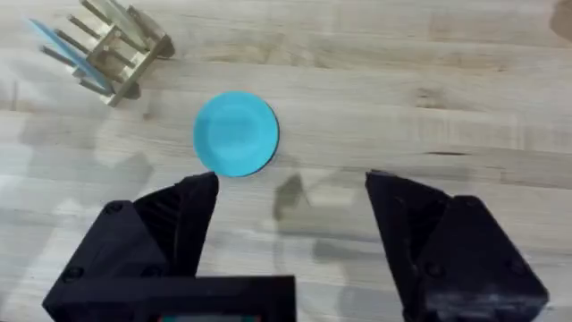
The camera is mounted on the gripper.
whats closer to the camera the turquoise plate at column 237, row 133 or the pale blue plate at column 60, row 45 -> The pale blue plate is in front.
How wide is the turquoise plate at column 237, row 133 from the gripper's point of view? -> Close to 0.115 meters.
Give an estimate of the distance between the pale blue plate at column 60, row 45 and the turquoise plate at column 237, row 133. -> About 0.213 meters apart.
